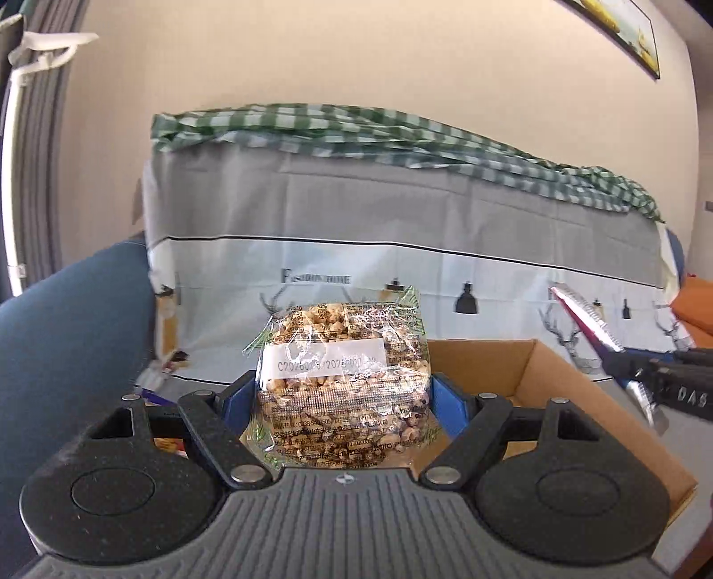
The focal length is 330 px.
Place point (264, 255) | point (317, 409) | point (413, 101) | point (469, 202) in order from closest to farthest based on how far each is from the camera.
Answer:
point (317, 409) < point (264, 255) < point (469, 202) < point (413, 101)

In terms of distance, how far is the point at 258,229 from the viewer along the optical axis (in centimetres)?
57.8

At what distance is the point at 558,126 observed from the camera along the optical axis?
78.6 cm

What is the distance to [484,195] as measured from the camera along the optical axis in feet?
2.155

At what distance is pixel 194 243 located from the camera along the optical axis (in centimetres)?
55.3

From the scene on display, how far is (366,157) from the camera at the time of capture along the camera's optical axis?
595 mm

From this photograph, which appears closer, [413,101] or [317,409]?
[317,409]

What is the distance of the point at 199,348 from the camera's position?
21.08 inches

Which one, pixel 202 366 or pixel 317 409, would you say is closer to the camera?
pixel 317 409

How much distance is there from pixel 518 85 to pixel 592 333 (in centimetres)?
91.3

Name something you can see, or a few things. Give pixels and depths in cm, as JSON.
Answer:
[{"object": "open cardboard box", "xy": [562, 378], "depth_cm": 37.7}]

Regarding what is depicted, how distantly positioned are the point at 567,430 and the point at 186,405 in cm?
11.2

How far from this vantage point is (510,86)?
0.733 meters

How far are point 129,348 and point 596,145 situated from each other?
1387 mm

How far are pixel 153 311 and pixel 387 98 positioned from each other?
0.703 m

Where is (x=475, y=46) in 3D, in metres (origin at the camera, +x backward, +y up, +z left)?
(-0.684, 0.711, -0.364)

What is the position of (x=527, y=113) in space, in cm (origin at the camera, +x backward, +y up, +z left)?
(-76.4, 55.0, -53.7)

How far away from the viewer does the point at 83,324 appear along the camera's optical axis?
0.948 feet
